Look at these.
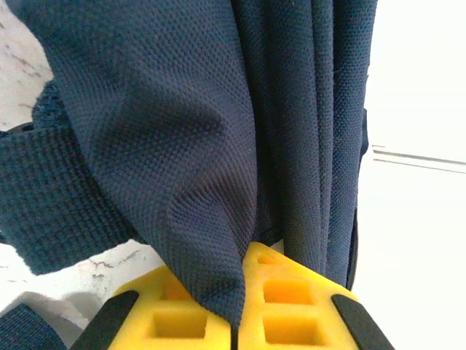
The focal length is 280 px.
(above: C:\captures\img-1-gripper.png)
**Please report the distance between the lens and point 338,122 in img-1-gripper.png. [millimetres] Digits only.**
94

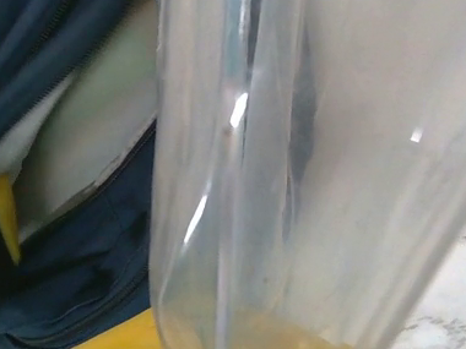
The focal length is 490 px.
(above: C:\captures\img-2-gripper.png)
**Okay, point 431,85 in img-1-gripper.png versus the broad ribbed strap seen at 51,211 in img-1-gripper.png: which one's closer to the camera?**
broad ribbed strap seen at 51,211 in img-1-gripper.png

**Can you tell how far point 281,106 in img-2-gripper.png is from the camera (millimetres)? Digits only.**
216

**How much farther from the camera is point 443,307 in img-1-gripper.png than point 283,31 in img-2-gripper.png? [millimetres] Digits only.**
324

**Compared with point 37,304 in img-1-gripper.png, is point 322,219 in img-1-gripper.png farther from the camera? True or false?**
false

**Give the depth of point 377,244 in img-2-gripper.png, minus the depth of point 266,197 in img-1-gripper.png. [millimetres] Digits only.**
129

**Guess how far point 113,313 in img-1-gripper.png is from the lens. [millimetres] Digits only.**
57

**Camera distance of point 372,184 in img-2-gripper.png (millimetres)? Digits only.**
217

